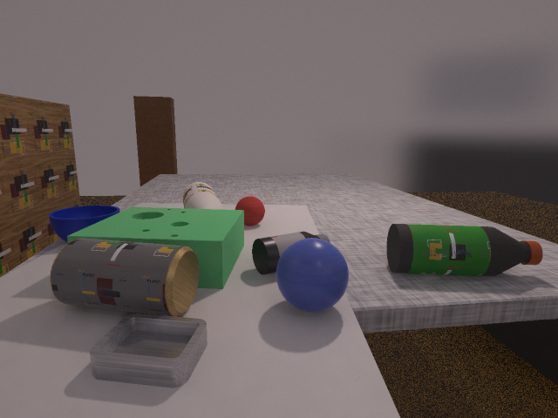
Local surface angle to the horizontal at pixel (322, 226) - 0°
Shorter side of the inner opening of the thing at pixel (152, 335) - 1.8 inches
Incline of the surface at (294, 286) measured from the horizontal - 90°
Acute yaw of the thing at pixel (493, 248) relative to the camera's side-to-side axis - 3°
